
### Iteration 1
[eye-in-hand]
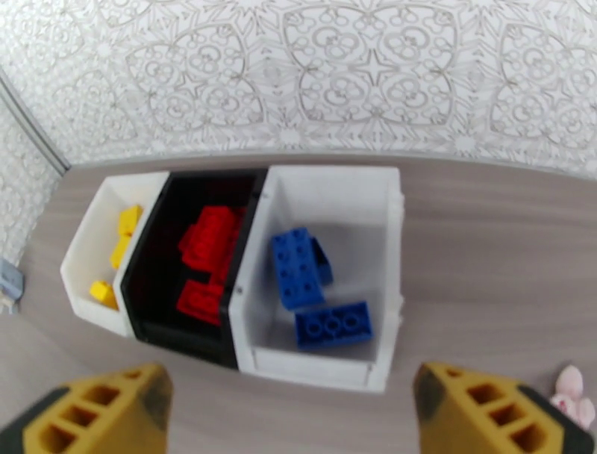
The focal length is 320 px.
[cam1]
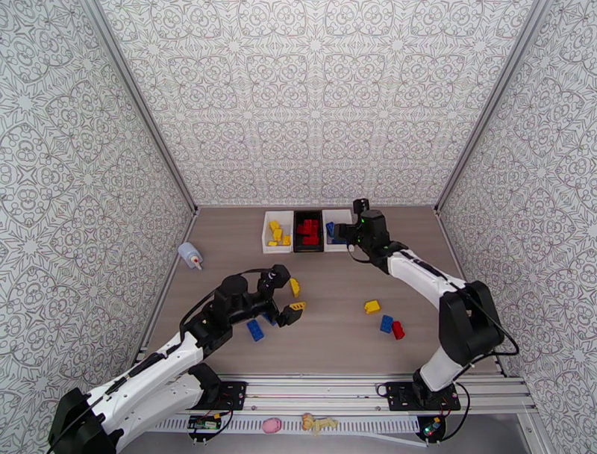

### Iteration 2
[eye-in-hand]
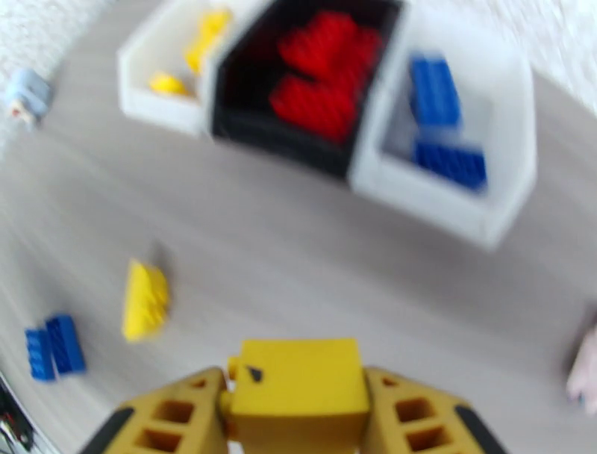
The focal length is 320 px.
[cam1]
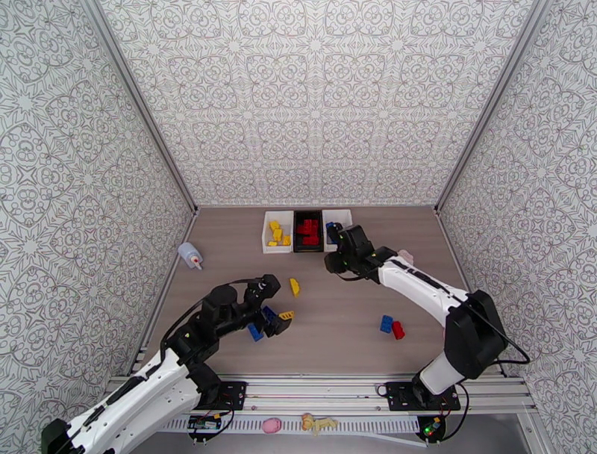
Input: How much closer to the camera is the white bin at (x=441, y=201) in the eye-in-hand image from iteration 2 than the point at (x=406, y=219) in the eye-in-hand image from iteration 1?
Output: 0.124m
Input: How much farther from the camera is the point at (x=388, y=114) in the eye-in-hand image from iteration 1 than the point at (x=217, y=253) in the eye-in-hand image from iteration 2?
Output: 0.107m
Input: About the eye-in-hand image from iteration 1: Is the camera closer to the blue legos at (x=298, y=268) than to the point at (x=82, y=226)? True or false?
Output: true
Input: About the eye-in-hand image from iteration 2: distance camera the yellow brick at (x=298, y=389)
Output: 0.078m
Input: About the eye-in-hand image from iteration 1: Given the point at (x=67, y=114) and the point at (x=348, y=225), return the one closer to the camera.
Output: the point at (x=348, y=225)
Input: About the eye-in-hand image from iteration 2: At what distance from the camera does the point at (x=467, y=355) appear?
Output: 0.202m
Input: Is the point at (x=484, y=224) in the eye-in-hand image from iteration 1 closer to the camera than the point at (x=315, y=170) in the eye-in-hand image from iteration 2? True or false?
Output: false
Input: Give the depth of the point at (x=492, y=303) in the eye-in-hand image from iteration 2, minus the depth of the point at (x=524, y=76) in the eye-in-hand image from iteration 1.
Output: -0.035m
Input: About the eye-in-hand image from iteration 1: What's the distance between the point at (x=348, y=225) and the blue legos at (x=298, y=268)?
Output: 0.104m
